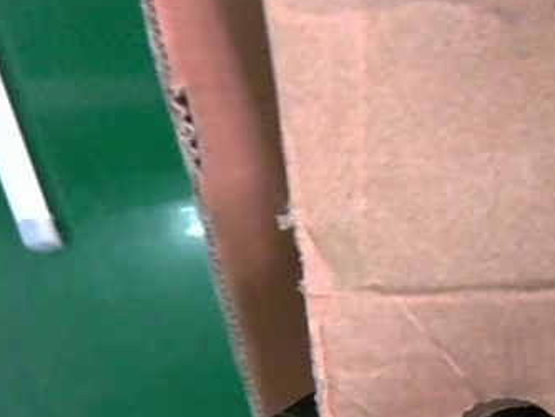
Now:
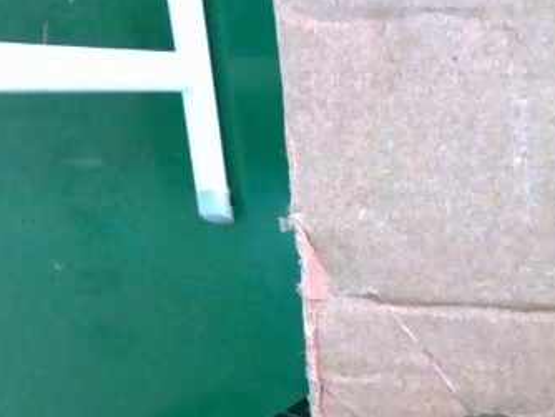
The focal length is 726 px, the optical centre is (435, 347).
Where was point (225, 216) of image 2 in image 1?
[54, 243]
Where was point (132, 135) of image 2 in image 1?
out of view
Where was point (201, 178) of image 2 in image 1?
[19, 208]
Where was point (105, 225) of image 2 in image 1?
out of view
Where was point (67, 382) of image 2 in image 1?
out of view
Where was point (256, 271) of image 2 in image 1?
[94, 291]
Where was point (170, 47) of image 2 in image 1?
out of view
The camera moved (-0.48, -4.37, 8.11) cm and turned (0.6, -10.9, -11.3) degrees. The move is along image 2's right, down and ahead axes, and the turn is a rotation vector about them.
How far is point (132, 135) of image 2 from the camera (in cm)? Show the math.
In image 1: out of view, so can't triangulate
Depth by eye ≈ 132.4 cm
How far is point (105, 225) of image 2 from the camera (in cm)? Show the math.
In image 1: out of view, so can't triangulate
Depth by eye ≈ 145.0 cm
